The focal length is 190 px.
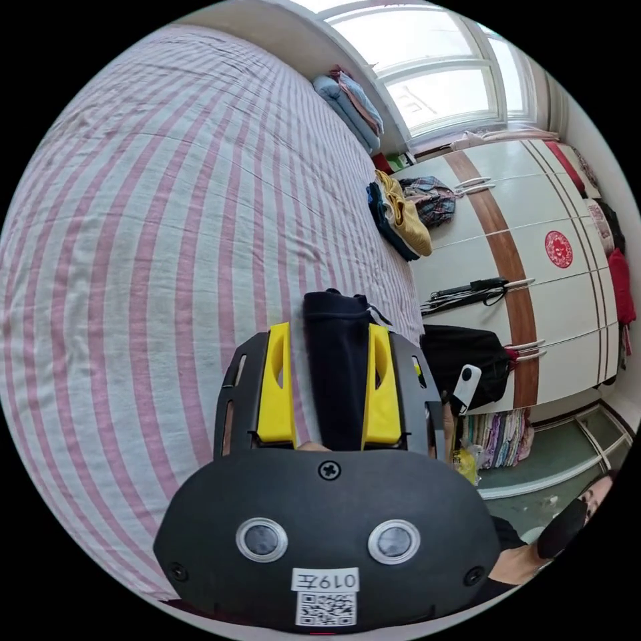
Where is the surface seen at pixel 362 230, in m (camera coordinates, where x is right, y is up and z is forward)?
(0.118, 0.279, 0.509)

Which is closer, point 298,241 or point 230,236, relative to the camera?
point 230,236

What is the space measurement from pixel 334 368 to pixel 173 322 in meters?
0.18

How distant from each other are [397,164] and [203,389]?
8.468ft

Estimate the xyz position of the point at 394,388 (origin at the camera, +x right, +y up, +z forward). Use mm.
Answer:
(32, -28, 77)

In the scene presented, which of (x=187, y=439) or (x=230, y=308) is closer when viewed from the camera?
(x=187, y=439)

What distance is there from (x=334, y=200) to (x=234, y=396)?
1.604ft

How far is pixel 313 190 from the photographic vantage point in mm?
339

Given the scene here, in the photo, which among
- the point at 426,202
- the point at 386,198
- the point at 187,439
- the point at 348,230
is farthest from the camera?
the point at 426,202

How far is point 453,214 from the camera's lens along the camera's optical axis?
1.27 meters

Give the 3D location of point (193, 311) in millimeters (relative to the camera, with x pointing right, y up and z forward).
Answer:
(-111, 11, 139)

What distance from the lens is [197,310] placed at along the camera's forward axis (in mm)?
142

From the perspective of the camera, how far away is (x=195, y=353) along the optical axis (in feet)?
0.44

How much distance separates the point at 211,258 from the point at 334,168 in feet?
1.79

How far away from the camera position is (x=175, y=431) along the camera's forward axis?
106mm

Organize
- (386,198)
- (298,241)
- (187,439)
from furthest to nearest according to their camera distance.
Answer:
(386,198), (298,241), (187,439)

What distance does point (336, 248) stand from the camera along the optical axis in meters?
0.37

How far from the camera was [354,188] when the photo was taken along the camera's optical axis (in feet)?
1.87

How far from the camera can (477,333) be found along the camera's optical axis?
1190 mm

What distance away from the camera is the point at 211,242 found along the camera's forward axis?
6.20 inches

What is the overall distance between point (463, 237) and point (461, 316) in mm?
726

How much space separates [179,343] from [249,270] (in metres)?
0.10

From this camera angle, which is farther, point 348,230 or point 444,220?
point 444,220
